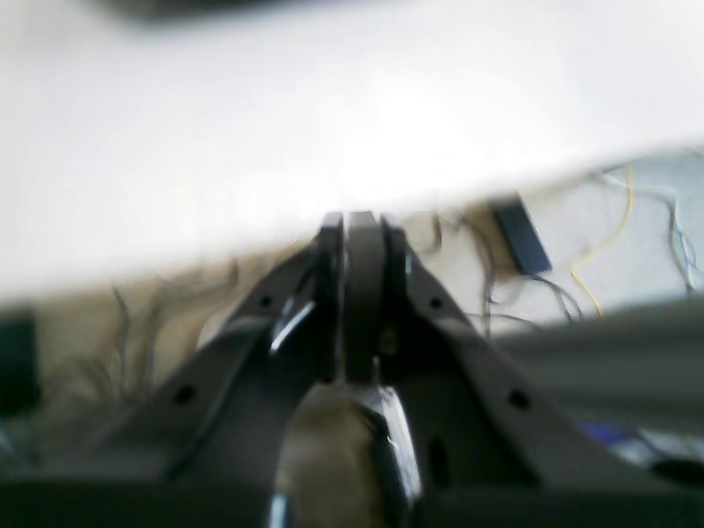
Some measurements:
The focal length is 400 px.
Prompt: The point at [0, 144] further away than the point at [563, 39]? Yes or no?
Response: no

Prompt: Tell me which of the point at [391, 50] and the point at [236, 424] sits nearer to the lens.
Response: the point at [236, 424]

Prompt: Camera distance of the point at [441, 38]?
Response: approx. 22 centimeters

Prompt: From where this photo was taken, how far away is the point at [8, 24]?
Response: approx. 20 centimeters

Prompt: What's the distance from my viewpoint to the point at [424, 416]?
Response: approx. 8 centimeters

